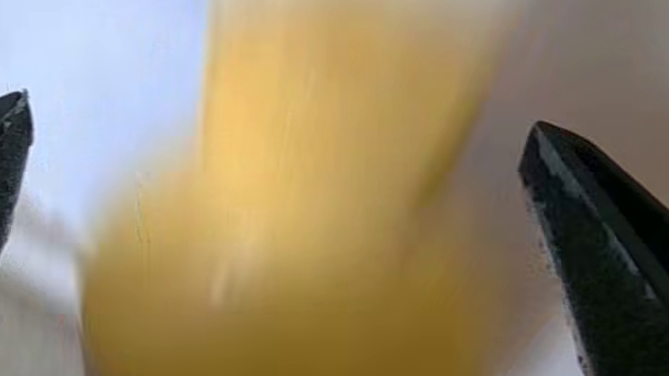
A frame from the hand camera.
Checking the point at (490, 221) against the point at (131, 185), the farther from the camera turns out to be the point at (131, 185).
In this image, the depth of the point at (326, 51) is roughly 20.0 centimeters.
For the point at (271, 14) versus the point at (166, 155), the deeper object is the point at (166, 155).
